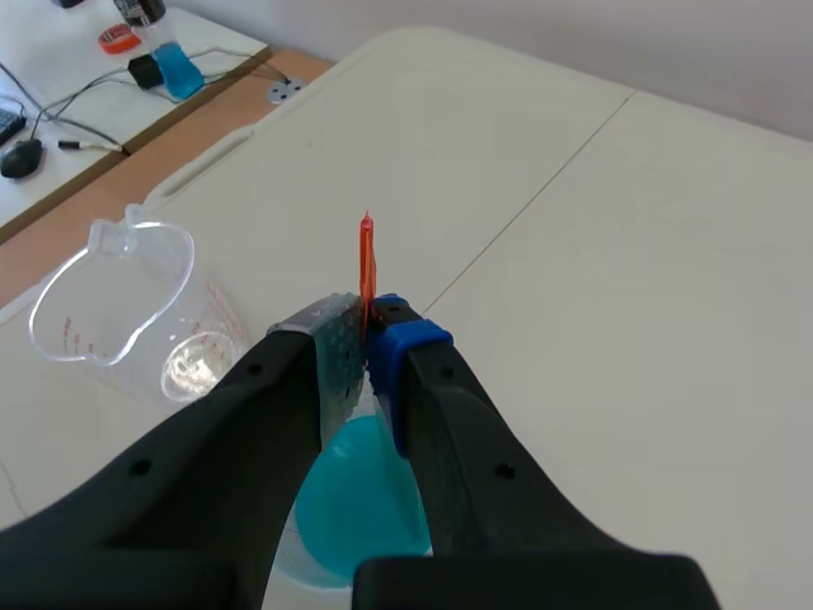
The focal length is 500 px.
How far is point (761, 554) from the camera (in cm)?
23.1
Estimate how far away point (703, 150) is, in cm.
37.2
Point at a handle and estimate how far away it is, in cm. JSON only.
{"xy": [196, 168], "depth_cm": 46.6}
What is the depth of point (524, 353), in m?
0.305
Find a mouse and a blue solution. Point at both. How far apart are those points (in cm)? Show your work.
Mouse: at (20, 162), depth: about 84.0 cm
Blue solution: at (182, 75), depth: about 89.4 cm
Difference in the image plane: about 30.5 cm
Depth difference = 89.4 - 84.0 = 5.4 cm
Total distance = sqrt(difference in the image plane^2 + depth difference^2) = sqrt(30.5^2 + 5.4^2) = 31.0 cm
